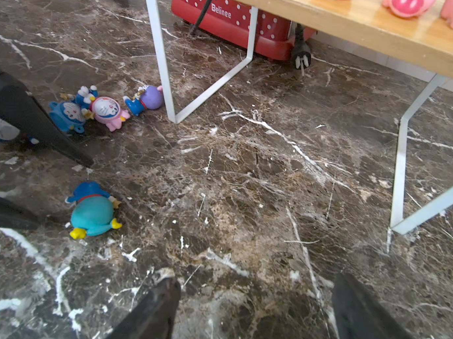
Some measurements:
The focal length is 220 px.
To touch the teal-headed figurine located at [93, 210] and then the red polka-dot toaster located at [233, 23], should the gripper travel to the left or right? Right
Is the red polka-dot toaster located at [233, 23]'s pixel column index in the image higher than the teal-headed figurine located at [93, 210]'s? Yes
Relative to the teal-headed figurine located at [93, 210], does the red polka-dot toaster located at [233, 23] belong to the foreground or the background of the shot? The background
